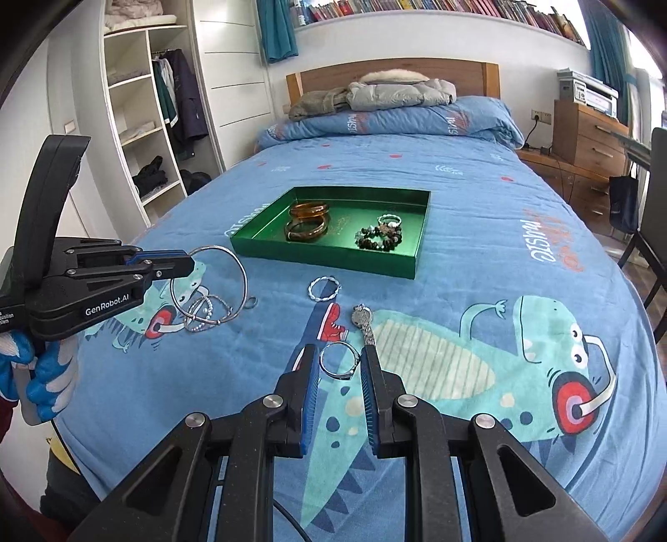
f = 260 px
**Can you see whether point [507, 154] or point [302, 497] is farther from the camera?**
point [507, 154]

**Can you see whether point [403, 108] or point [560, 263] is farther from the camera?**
point [403, 108]

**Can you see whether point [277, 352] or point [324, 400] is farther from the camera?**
point [277, 352]

